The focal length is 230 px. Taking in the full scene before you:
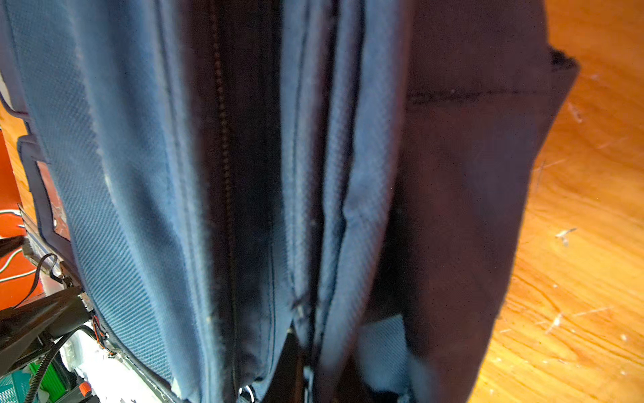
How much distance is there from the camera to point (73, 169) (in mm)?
92

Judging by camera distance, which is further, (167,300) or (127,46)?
(167,300)

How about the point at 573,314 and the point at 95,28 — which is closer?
the point at 95,28

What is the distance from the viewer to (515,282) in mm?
114

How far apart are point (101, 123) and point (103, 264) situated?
8.5cm

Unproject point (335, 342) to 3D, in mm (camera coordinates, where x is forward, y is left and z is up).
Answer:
(66, -6, -40)

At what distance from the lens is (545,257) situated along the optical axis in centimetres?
10.6

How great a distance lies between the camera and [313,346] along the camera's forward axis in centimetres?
7.0

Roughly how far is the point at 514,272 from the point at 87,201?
0.203 m

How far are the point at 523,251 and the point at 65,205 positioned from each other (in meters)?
0.219

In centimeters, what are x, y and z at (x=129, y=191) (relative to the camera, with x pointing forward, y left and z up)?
(7.5, 6.1, 0.1)

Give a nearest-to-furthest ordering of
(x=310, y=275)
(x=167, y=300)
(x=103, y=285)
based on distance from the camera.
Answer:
(x=310, y=275) → (x=167, y=300) → (x=103, y=285)

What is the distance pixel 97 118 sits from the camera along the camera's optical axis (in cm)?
6.5

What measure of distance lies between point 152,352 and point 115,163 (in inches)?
4.43

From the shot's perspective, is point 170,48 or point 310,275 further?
point 310,275

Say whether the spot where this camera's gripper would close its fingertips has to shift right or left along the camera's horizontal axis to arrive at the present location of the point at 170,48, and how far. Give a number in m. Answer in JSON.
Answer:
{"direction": "left", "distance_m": 0.031}

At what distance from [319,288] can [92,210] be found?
10.7 cm

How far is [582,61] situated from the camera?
0.279 ft

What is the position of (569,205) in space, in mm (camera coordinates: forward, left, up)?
(98, -111, -4)

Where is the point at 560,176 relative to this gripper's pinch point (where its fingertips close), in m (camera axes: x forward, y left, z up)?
(0.002, -0.107, 0.057)

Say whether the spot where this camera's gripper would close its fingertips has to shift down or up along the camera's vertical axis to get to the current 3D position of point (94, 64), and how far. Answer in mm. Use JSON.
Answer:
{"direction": "up", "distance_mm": 82}

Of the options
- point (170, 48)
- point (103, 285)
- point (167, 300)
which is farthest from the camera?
point (103, 285)

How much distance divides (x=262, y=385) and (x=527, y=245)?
14.3cm

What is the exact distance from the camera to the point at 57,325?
1.299 feet

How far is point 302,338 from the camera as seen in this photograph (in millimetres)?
72

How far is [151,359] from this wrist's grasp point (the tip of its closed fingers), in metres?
0.104

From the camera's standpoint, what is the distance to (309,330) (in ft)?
0.235
